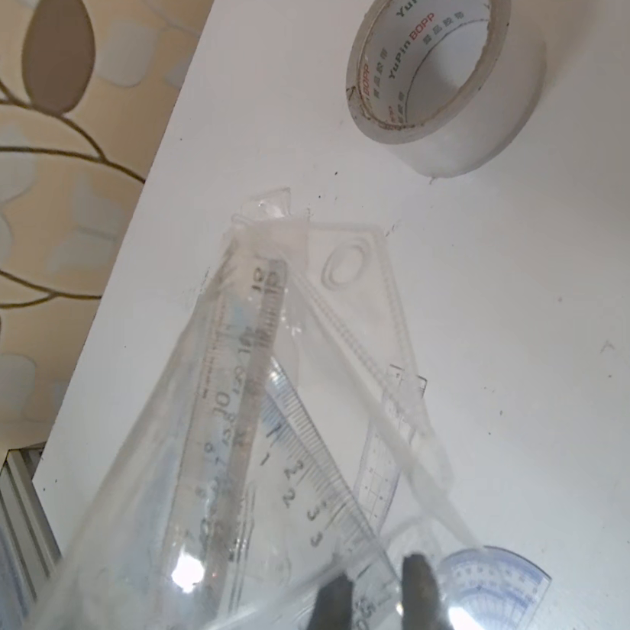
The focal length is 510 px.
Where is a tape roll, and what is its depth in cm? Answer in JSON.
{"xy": [447, 63], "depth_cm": 30.4}
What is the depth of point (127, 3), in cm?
49.8
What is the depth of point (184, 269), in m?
0.43
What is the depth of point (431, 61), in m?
0.31
